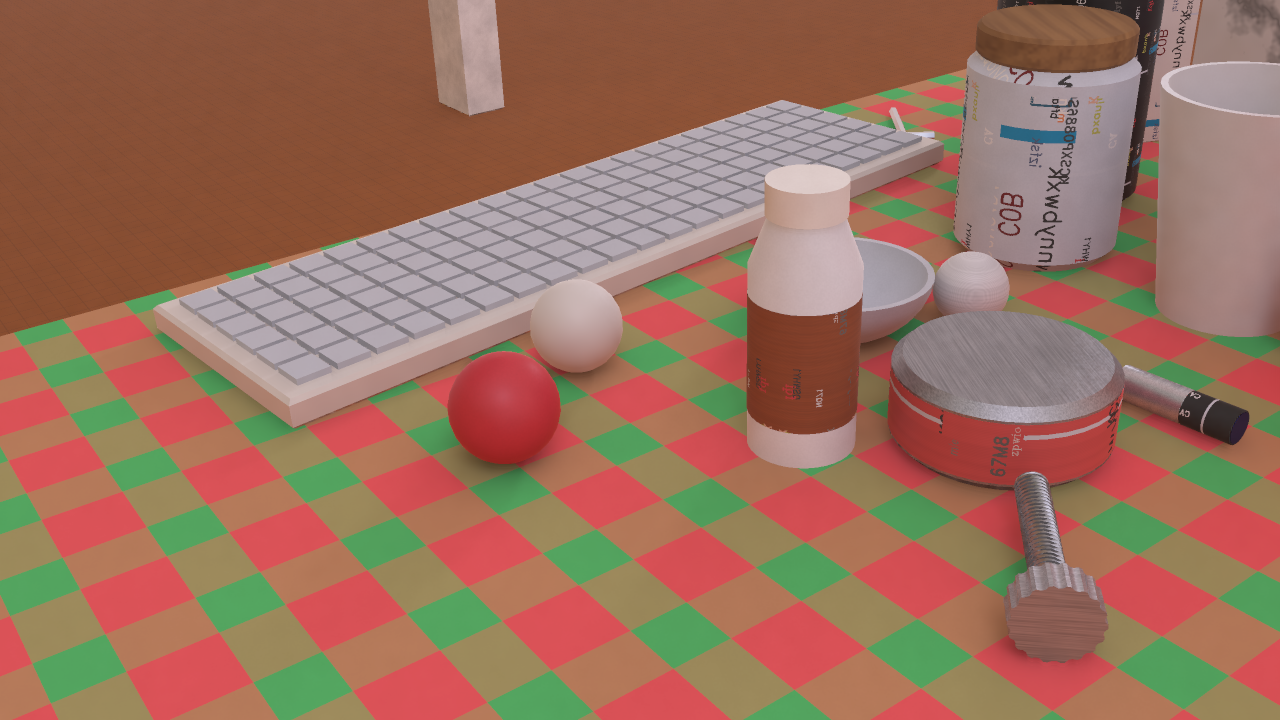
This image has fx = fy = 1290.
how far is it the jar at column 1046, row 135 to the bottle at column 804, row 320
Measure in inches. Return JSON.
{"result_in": 8.3}
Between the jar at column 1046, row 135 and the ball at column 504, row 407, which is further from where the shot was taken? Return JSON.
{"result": "jar"}
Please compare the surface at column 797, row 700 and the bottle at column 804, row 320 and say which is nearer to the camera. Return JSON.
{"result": "surface at column 797, row 700"}
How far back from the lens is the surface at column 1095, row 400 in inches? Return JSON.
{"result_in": 18.0}
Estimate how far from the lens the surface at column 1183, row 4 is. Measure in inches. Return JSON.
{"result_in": 29.8}
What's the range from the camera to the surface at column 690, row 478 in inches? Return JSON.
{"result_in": 19.0}
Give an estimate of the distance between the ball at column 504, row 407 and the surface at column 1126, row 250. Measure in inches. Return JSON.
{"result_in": 13.9}
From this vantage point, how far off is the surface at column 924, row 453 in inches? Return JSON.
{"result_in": 18.7}
